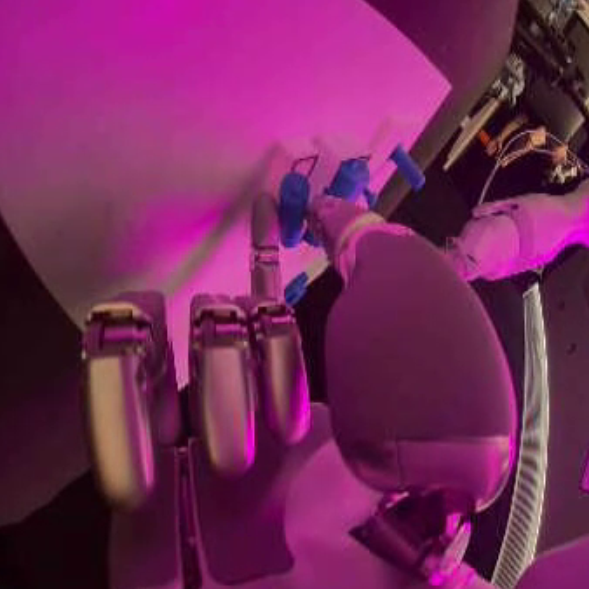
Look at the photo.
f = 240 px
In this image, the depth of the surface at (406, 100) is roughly 6.3 inches.
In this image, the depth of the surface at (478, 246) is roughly 12.9 inches.
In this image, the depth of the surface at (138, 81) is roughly 1.8 inches.
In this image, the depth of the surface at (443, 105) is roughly 9.8 inches.
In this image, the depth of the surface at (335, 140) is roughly 5.2 inches.
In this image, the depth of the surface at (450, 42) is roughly 5.0 inches.
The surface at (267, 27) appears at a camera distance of 2.2 inches.
